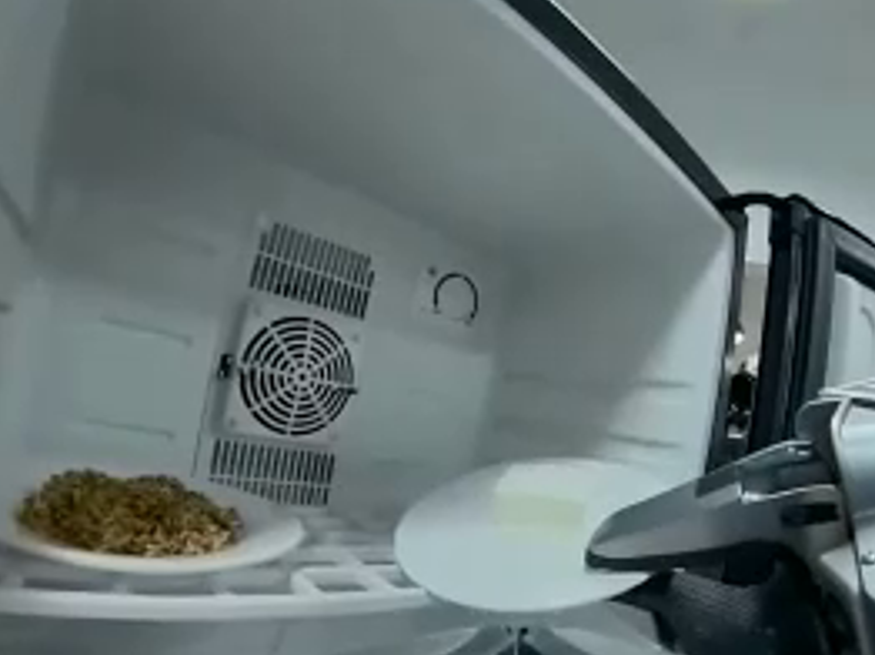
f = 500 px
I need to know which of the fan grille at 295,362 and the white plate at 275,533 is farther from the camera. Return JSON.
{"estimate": "fan grille"}
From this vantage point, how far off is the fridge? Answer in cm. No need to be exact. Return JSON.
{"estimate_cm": 27}
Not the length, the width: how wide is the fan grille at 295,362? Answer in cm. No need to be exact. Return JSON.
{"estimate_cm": 8}
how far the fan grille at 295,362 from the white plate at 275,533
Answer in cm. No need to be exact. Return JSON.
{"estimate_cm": 14}
